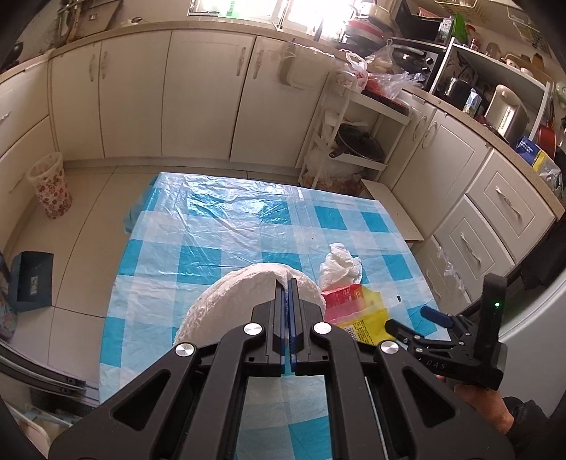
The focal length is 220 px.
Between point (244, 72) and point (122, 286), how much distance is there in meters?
0.926

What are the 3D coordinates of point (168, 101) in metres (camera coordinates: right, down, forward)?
(-0.516, -0.584, 0.766)

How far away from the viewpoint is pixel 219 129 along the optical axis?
934 millimetres

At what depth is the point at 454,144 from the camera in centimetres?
59.9

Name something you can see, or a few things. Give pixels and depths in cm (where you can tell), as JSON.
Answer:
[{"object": "shelf rack", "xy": [353, 141], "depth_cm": 94.8}, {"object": "wrapper", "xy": [357, 311], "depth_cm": 25.9}, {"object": "patterned waste bin", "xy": [51, 189]}, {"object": "white paper napkin", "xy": [244, 301], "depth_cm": 12.5}]

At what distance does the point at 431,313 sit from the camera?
0.245m

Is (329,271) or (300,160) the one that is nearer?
(329,271)

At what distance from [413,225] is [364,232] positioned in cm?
57.1

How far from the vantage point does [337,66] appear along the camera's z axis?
0.722 m

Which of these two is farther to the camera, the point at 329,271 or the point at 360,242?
the point at 360,242

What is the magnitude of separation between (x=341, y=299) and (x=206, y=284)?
0.558 feet

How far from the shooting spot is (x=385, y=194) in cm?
91.6

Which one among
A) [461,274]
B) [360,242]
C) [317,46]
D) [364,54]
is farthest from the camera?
[364,54]

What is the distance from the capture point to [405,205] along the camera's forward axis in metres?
0.888

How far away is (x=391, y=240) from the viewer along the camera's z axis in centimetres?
40.2

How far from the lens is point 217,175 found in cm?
108.3

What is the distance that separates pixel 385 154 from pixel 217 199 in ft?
3.138

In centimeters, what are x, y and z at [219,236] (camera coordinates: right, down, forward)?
(-8.7, 0.9, 29.8)
